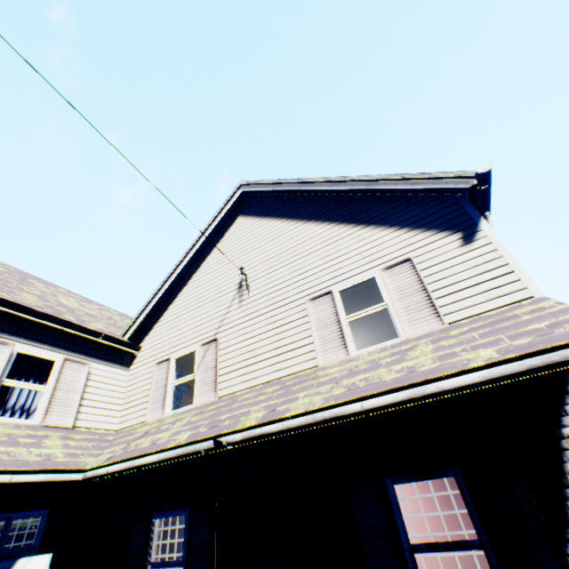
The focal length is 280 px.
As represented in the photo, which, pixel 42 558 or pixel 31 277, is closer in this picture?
pixel 42 558

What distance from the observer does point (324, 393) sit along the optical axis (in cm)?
436

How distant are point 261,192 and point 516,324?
7819mm

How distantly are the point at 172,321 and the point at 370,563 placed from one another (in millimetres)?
7343

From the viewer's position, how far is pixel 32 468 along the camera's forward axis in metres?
5.14

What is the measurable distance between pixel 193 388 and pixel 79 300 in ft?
20.3

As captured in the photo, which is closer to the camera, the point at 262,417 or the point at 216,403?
the point at 262,417

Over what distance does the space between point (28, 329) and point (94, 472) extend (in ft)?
13.0

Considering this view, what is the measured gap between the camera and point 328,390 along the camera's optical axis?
439 centimetres

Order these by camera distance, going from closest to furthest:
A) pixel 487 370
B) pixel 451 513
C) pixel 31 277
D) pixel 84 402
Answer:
pixel 487 370, pixel 451 513, pixel 84 402, pixel 31 277

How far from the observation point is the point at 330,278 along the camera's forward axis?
257 inches

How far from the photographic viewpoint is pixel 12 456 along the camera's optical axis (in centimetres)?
518

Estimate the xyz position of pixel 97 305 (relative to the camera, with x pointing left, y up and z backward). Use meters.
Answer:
(8.80, -0.98, -13.38)

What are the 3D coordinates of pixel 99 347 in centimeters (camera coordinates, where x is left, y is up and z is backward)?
(542, -183, -831)

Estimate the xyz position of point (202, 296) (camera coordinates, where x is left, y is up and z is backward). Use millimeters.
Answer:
(2509, -366, -8680)

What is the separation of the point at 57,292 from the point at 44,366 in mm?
5243

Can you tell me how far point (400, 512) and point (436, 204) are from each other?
5.51 m

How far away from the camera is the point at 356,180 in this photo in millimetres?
6891

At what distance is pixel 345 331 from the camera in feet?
18.7

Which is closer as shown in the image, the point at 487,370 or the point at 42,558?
the point at 487,370

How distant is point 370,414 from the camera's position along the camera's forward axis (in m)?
3.74

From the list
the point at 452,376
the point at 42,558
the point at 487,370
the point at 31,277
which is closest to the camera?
the point at 487,370

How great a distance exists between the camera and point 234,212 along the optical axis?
9938 millimetres
